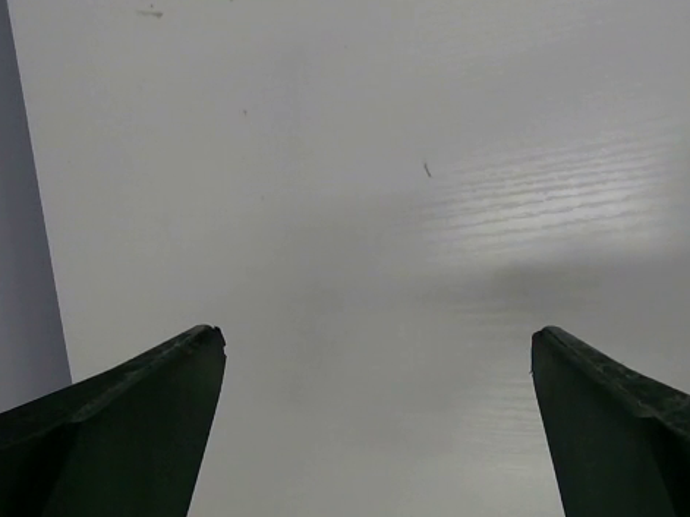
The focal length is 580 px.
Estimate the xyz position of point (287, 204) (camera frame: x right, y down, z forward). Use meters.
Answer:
(-0.029, -0.028, 0.298)

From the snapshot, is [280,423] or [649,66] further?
[280,423]

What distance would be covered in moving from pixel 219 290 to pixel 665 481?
0.917 feet

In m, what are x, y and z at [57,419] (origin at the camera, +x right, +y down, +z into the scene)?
(-0.043, 0.024, 0.090)

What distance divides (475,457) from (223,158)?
0.661ft

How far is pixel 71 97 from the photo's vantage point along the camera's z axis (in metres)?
0.379

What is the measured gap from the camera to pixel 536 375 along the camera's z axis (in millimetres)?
143

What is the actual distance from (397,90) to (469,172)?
0.168 feet

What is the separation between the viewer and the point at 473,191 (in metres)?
0.246

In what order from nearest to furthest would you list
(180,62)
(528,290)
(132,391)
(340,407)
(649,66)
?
1. (132,391)
2. (649,66)
3. (528,290)
4. (340,407)
5. (180,62)

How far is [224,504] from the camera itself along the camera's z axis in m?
0.343

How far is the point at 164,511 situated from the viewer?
0.121 meters

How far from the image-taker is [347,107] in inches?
10.85

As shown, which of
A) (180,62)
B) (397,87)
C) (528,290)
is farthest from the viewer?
(180,62)

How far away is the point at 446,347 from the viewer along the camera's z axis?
259 mm

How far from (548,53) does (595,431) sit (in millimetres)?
173

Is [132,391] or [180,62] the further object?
[180,62]

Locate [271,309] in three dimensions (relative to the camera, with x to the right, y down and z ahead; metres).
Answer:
(-0.039, 0.027, 0.310)

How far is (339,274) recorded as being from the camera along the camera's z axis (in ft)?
0.938

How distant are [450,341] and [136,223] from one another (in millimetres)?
209

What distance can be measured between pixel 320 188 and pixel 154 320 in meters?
0.144

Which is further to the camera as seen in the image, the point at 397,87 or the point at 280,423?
the point at 280,423

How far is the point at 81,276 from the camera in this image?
39.1cm
